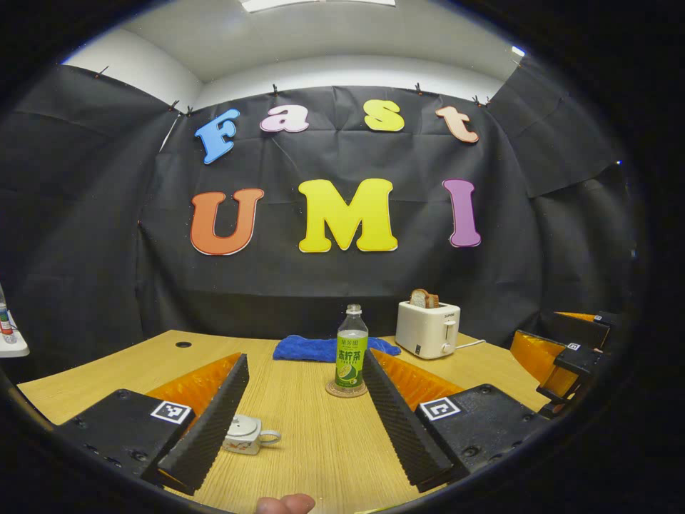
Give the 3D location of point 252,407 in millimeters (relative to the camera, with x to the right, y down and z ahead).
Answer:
(-146, 306, 297)

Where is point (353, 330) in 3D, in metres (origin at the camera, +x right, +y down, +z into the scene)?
(0.023, 0.149, 0.390)

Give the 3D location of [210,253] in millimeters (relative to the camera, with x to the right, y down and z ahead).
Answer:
(-489, -17, 751)

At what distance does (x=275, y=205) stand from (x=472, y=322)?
0.891m

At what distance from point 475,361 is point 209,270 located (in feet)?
3.057

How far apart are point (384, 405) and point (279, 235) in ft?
2.455

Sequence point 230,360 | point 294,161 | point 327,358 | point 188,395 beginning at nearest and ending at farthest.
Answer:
1. point 188,395
2. point 230,360
3. point 327,358
4. point 294,161

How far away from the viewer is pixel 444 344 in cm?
50.7

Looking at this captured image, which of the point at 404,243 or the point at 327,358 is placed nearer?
the point at 327,358

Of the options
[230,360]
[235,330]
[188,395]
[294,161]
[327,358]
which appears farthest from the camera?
[294,161]

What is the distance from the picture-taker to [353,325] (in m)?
0.395

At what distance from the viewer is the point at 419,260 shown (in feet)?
2.506

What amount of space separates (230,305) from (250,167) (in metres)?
0.643

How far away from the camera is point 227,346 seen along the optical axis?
1.976 feet

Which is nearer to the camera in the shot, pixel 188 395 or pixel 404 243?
pixel 188 395

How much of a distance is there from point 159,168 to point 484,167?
150.8cm

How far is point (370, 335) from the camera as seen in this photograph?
0.751 metres

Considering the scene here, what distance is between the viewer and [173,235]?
29.37 inches

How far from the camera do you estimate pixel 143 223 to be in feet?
2.316

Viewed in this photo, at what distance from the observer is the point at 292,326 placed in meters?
0.734

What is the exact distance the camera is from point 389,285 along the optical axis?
29.77 inches

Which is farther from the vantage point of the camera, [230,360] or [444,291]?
[444,291]

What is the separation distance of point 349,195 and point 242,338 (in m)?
0.702
